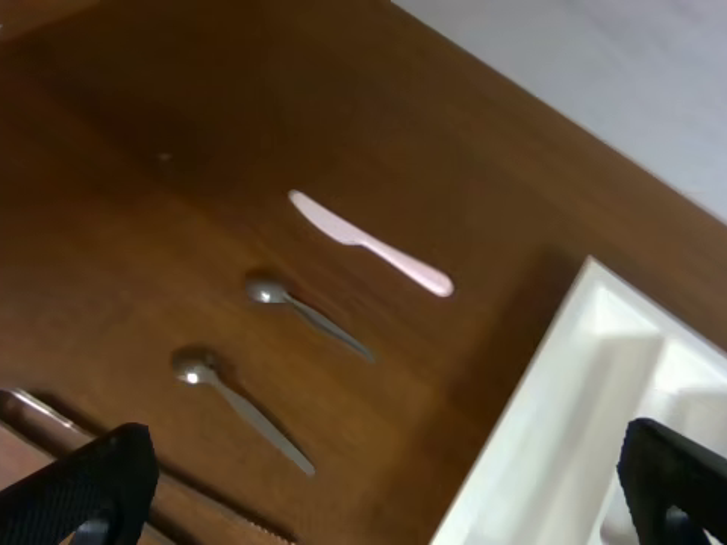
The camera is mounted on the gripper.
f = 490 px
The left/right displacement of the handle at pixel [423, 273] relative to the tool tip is 1.1 in right.
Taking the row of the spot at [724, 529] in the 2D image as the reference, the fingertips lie above it.
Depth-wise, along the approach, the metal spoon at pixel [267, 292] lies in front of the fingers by 11.3 in.
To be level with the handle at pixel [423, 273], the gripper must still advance 13.2 in.
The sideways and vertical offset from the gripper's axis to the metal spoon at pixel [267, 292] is 4.1 in left and 4.7 in down.
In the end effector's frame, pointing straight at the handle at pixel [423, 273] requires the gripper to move down.
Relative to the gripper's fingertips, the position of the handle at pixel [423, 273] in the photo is higher.
